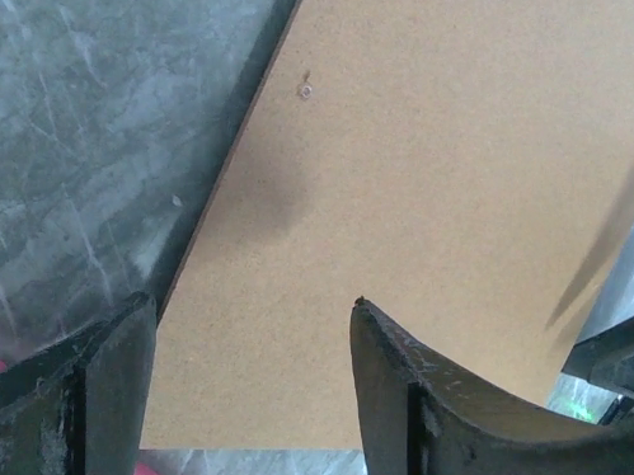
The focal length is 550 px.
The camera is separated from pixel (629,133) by 31.4 centimeters.
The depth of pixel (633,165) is 33.3 centimeters.
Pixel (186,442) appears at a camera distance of 17.7 centimeters.
